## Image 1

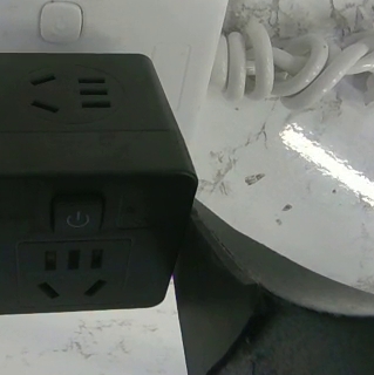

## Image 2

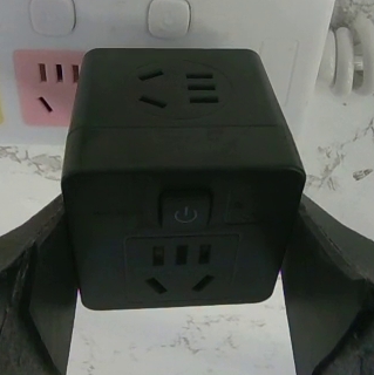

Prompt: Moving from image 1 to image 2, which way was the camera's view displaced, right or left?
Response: Left

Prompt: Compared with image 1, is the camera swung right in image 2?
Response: No

